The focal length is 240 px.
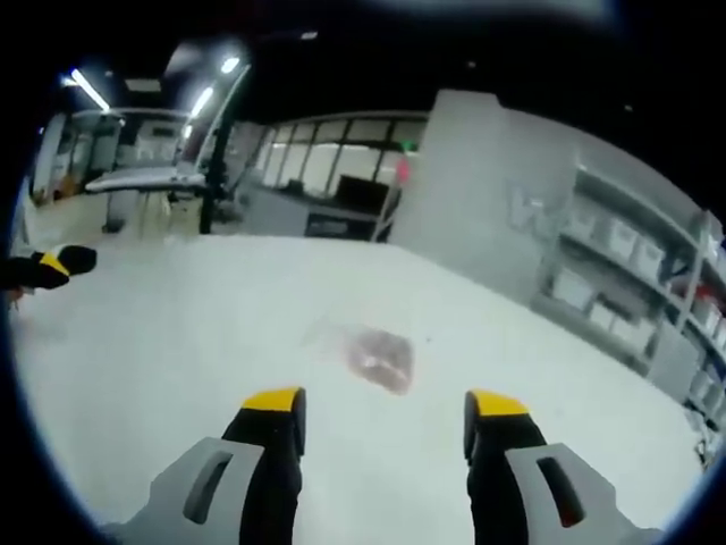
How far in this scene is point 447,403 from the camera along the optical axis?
0.23m

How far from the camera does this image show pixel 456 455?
160mm

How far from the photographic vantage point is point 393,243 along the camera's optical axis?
291.8 cm

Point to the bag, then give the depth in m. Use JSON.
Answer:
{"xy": [374, 354], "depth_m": 0.258}

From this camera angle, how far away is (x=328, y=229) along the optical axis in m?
2.23

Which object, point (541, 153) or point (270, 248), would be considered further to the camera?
point (541, 153)

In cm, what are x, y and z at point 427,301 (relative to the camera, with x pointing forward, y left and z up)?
(51.6, -10.5, -4.2)

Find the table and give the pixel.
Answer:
[170, 329]

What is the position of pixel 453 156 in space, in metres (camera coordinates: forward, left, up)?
(2.415, -0.860, 1.457)

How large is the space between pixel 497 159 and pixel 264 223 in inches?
104.01

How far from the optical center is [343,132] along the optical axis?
367.5 cm

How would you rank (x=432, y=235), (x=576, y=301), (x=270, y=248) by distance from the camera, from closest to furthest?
(x=270, y=248), (x=576, y=301), (x=432, y=235)

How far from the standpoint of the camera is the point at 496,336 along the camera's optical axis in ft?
1.46

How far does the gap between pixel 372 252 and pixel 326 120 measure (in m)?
4.33

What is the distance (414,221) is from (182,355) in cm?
278.7

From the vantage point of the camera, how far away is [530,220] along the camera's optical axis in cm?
215.1

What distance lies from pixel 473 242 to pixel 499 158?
3.396 feet

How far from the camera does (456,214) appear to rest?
8.345ft
